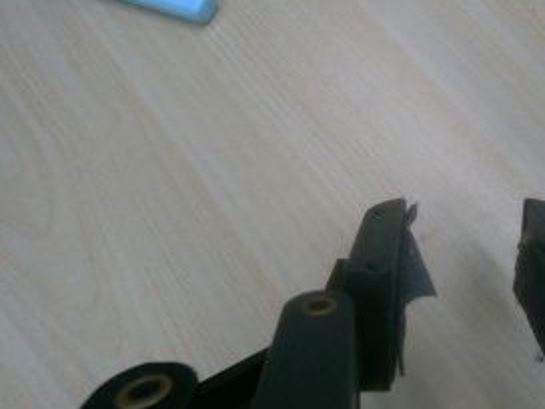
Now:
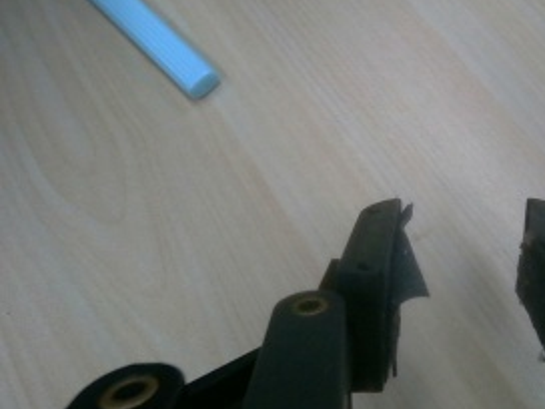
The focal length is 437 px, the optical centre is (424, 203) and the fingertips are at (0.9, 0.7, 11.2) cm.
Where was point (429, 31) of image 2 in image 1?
[371, 22]
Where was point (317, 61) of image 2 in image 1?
[254, 56]
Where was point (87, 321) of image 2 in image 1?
[11, 342]
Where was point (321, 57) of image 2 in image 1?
[258, 52]
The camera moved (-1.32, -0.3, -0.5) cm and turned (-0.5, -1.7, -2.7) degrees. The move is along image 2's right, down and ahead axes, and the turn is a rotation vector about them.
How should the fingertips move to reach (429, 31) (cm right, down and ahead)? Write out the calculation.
Match in image 1: (371, 22)
Lens distortion: small
With the camera's turn undone = (371, 22) rotated by (0.5, 1.7, 2.7) degrees = (393, 16)
Parallax in x = 393 - 429 = -36 px
Pixels from centre = 393 - 424 = -31 px
Depth = (focal length * move right - pixels from centre * move ahead) / parallax = (437 * (-1.32) - (-31) * (-0.5)) / (-36) = (-576.84 - 15.5) / (-36) = -592.34 / (-36) = 16.5 cm
Right of the camera = (x - centre x) * depth / focal length = (429 - 424) * 16.5 / 437 = 0.2 cm
Down from the camera = (y - centre y) * depth / focal length = (31 - 203) * 16.5 / 437 = -6.5 cm
Offset = (right, down, depth) - fingertips = (0.2, -6.5, 16.5) - (0.9, 0.7, 11.2) = (-0.7, -7.2, 5.3) cm
Would closing now pinch that exact spot? no
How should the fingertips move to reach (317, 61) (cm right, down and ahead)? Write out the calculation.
Match in image 1: (254, 56)
Lens distortion: small
With the camera's turn undone = (254, 56) rotated by (0.5, 1.7, 2.7) degrees = (275, 46)
Parallax in x = 275 - 317 = -42 px
Pixels from centre = 275 - 424 = -149 px
Depth = (focal length * move right - pixels from centre * move ahead) / parallax = (437 * (-1.32) - (-149) * (-0.5)) / (-42) = (-576.84 - 74.5) / (-42) = -651.34 / (-42) = 15.5 cm
Right of the camera = (x - centre x) * depth / focal length = (317 - 424) * 15.5 / 437 = -3.8 cm
Down from the camera = (y - centre y) * depth / focal length = (61 - 203) * 15.5 / 437 = -5.0 cm
Offset = (right, down, depth) - fingertips = (-3.8, -5.0, 15.5) - (0.9, 0.7, 11.2) = (-4.7, -5.7, 4.3) cm
Would closing now pinch that exact spot? no
